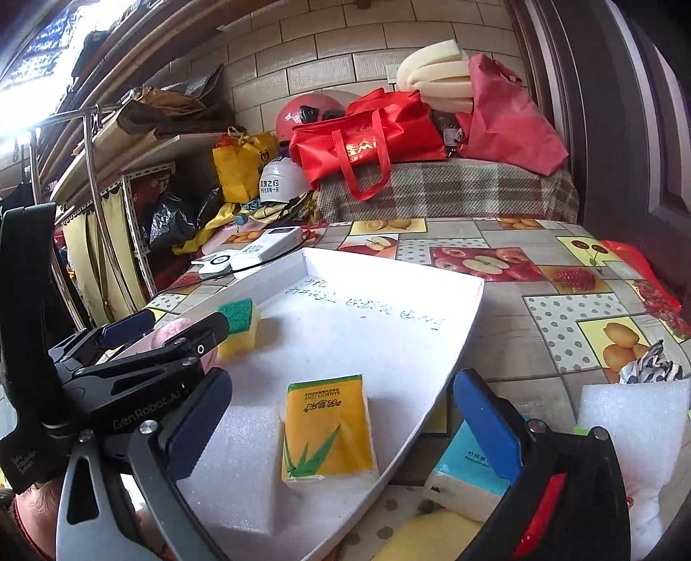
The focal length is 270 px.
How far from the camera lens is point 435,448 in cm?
14.0

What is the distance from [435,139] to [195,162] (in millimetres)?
1034

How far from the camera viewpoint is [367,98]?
0.60m

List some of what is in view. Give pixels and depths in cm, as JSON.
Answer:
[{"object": "tissue pack", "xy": [328, 427], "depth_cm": 13.4}]

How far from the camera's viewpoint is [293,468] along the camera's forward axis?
11.4 cm

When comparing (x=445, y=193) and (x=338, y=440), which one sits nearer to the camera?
(x=338, y=440)

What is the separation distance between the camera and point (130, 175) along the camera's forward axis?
716 mm

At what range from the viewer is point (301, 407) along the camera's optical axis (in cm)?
15.0

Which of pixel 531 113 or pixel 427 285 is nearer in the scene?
pixel 427 285

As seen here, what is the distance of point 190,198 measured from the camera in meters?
0.90

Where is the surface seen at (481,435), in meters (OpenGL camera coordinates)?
(0.051, -0.053, -0.078)

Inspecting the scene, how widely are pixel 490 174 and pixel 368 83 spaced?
1.969 feet

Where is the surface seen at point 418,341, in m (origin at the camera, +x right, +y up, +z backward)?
(0.067, -0.044, -0.229)

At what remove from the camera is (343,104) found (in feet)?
2.35

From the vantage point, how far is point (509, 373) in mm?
177

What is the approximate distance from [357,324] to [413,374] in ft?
0.28

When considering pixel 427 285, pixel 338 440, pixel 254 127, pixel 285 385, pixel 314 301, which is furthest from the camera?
pixel 254 127

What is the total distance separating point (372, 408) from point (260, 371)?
4.11 inches
